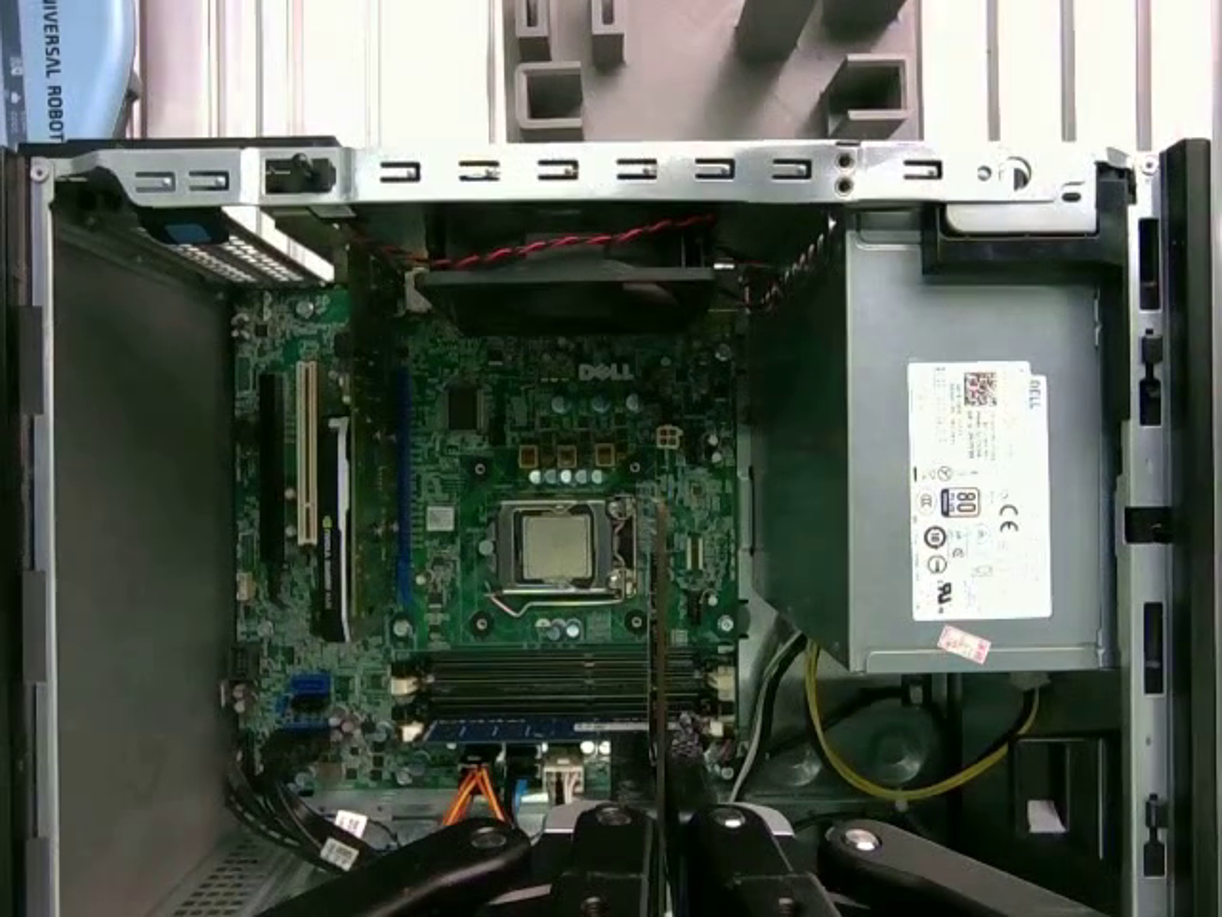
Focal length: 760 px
- If the white sticker at pixel (978,415) must leave the photo by the nearest side, which way does it travel, right or left?
- Right.
- Is the white sticker at pixel (978,415) closest to the right or left edge of the photo?
- Right.
